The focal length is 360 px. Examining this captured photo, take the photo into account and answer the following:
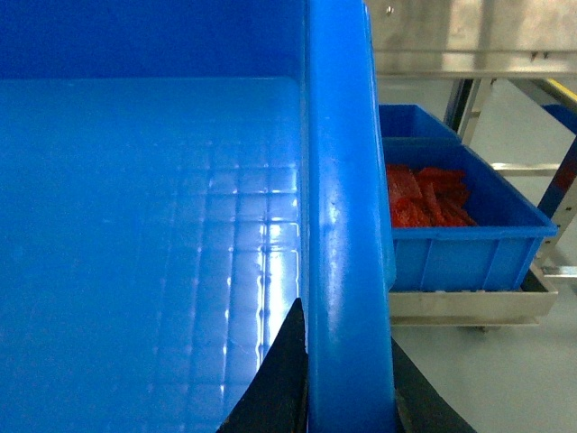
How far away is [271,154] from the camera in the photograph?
0.896 ft

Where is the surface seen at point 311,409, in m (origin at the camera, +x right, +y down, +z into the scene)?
(0.003, 0.035, 0.068)

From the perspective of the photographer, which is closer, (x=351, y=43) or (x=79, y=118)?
(x=351, y=43)

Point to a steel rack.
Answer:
(469, 306)

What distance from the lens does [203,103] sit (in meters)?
0.288

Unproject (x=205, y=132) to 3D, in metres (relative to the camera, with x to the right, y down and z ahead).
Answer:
(-0.071, -0.071, 0.279)

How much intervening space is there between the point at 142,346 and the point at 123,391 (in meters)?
0.026

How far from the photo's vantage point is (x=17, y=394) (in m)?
0.213

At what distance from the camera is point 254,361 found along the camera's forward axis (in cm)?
22.2

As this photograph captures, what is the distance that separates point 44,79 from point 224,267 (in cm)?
23.4

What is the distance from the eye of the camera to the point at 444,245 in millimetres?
742

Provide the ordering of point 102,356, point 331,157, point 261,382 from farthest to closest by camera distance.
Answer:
point 102,356, point 331,157, point 261,382

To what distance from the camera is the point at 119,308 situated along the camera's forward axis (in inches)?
9.10

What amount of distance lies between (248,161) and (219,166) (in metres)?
0.022

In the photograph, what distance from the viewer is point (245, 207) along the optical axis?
258 mm

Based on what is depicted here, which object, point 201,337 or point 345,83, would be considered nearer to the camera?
point 345,83

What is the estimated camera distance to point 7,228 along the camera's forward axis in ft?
0.829

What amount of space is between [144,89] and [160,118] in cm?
3.3
